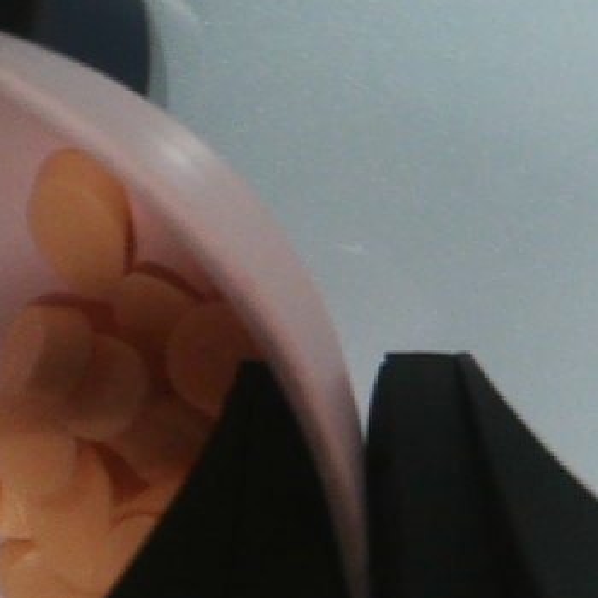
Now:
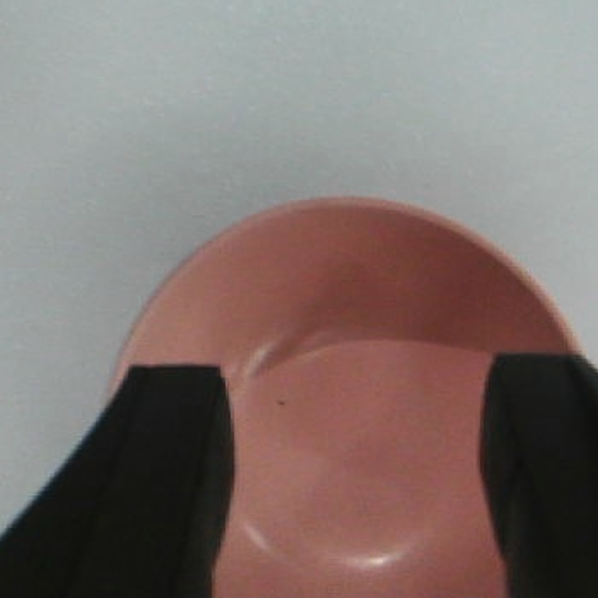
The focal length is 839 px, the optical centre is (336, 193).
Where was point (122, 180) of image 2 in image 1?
[428, 212]
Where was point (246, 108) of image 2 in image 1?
[578, 143]
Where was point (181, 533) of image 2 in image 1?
on the gripper
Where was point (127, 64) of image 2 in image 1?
[439, 80]
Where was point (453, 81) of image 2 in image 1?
out of view
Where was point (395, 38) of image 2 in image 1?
out of view
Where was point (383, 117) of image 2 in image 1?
out of view
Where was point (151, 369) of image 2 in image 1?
on the gripper
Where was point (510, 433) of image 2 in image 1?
on the gripper
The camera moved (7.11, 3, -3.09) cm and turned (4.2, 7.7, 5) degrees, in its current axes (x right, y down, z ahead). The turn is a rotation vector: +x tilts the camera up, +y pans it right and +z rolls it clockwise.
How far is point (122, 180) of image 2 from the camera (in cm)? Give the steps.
In image 1: (428, 212)
Lens distortion: small
With the camera's turn undone = (428, 212) rotated by (-4.2, -7.7, -5) degrees = (319, 270)
Shift in x = 319 - 122 = 197 px
Pixels from centre = 319 - 336 = -17 px
Depth = (focal length · move right - pixels from centre · move ahead) / shift = (839 · 7.11 - (-17) · (-3.09)) / 197 = (5965.29 - 52.53) / 197 = 5912.76 / 197 = 30.0 cm
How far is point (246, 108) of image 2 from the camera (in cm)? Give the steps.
In image 1: (578, 143)
Lens distortion: small
With the camera's turn undone = (578, 143) rotated by (-4.2, -7.7, -5) degrees = (457, 190)
Shift in x = 457 - 246 = 211 px
Pixels from centre = 457 - 336 = 121 px
Depth = (focal length · move right - pixels from centre · move ahead) / shift = (839 · 7.11 - 121 · (-3.09)) / 211 = (5965.29 - (-373.89)) / 211 = 6339.18 / 211 = 30.0 cm
